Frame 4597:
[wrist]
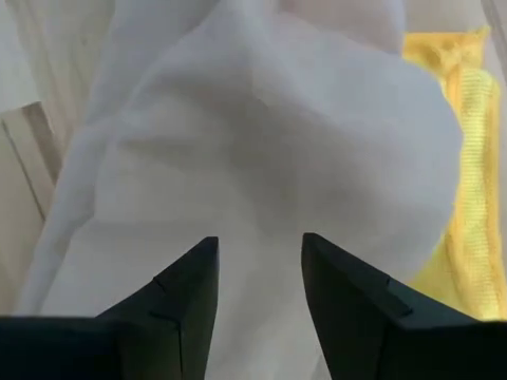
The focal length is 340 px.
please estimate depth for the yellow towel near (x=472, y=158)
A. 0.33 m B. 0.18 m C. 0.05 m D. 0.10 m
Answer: B. 0.18 m
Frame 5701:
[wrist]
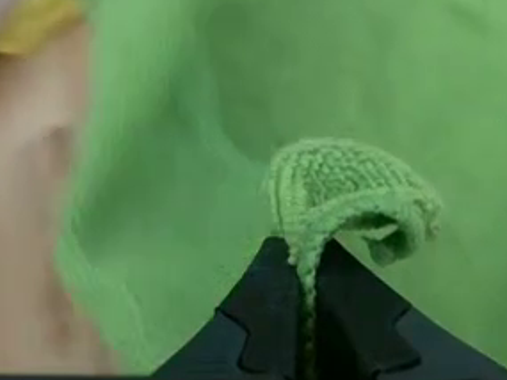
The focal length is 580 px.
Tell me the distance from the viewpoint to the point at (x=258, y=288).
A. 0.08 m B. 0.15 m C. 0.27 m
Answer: A. 0.08 m
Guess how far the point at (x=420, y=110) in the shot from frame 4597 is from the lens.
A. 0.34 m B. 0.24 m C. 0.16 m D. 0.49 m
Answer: C. 0.16 m
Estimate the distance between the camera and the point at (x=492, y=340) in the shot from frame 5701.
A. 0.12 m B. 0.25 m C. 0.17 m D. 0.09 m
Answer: C. 0.17 m
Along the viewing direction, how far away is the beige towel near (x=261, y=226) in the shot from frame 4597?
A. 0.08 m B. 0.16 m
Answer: B. 0.16 m
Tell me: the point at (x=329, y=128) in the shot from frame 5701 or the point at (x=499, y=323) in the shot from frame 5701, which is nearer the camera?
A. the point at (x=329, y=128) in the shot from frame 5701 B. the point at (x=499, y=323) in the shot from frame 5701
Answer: B. the point at (x=499, y=323) in the shot from frame 5701
